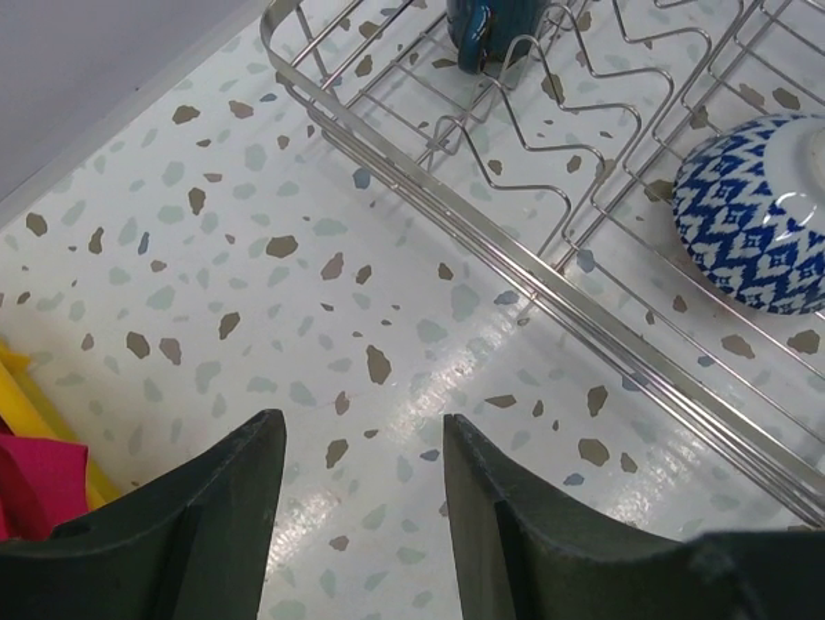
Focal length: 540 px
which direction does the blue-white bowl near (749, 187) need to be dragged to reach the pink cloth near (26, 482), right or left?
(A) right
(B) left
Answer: B
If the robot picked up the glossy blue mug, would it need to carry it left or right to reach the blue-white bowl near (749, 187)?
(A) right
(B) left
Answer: A
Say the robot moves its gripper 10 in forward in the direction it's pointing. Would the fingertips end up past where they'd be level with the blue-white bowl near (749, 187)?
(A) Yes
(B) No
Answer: A
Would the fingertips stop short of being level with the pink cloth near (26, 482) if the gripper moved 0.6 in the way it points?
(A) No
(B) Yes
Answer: B
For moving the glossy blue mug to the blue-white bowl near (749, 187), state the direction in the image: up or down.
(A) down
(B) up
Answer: A
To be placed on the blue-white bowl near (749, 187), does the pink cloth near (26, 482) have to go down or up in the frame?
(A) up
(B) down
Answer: A
